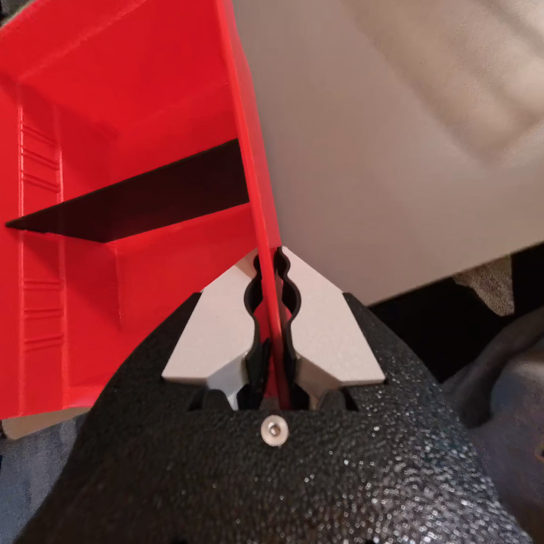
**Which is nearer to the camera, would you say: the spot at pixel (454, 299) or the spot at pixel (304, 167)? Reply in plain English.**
The spot at pixel (304, 167) is in front.

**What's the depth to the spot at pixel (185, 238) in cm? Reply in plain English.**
The spot at pixel (185, 238) sits about 22.1 centimeters away.

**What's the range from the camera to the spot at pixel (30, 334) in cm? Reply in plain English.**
Roughly 17.6 centimeters from the viewpoint.

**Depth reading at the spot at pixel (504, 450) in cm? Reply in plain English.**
I'd say 18.8 centimeters.

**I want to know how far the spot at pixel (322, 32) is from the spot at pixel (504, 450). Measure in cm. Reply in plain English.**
Somewhere around 41.7 centimeters.

